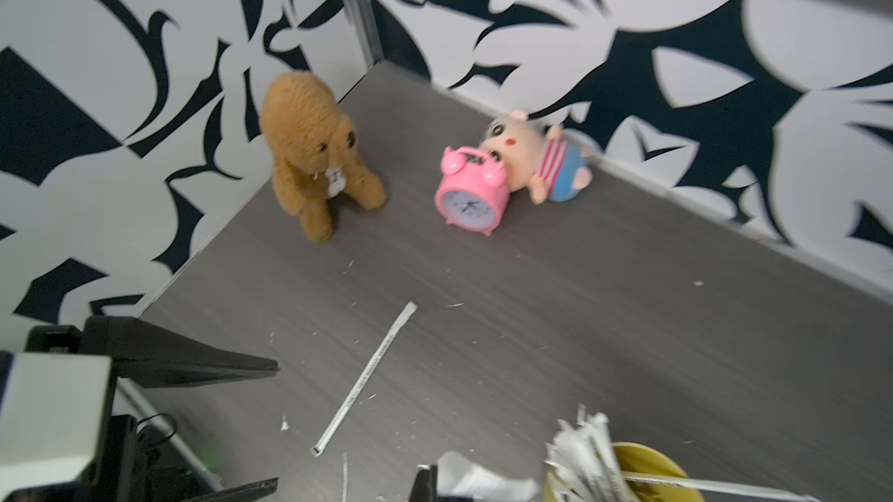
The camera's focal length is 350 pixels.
Q1. Which sits closer to the frame's right border: the brown plush or the pink alarm clock?
A1. the pink alarm clock

Q2. After a vertical flip of this frame, where would the brown plush appear: right or left?
A2. left

